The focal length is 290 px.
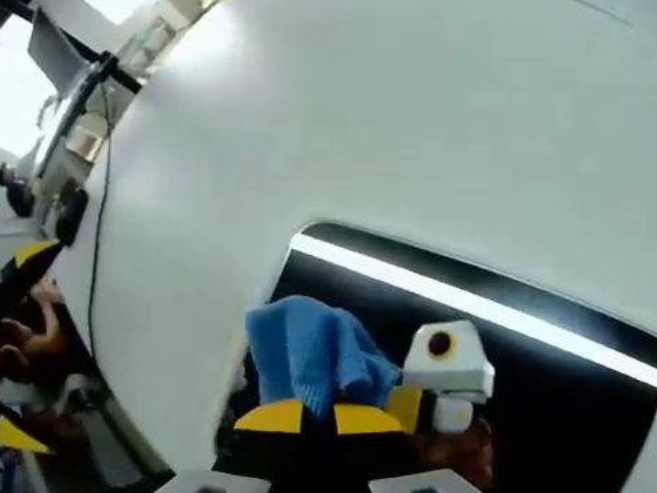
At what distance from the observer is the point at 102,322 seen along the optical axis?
22.8cm

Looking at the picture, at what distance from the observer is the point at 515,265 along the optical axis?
0.116 metres

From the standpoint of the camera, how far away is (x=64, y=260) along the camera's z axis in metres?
0.333

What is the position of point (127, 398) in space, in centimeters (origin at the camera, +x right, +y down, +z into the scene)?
(-17.4, 13.1, 18.3)

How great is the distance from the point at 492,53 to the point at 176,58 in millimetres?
490

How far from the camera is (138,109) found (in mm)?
371

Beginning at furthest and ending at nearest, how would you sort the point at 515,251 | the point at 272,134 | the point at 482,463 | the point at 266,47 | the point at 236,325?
1. the point at 266,47
2. the point at 272,134
3. the point at 236,325
4. the point at 515,251
5. the point at 482,463

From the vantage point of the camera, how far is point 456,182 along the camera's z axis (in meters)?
0.140

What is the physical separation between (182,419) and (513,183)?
0.820ft

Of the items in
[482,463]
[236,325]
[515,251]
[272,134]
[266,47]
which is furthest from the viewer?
[266,47]

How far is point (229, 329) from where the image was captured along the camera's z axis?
0.163m

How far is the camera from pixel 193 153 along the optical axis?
9.45 inches

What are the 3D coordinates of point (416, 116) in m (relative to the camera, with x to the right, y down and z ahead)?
(0.055, -0.081, 0.162)

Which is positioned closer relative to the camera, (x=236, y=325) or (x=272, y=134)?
(x=236, y=325)

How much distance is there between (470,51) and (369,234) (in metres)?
0.169

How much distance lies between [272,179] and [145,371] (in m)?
0.179

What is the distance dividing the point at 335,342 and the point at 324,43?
0.257 m

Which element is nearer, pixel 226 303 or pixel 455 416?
pixel 455 416

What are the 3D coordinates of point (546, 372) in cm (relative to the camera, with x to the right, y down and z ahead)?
(9.7, 5.2, 9.2)

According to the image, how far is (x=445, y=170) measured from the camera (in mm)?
145

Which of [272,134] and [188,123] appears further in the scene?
[188,123]

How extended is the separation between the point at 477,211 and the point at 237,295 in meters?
0.143

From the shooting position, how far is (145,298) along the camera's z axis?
0.206 meters
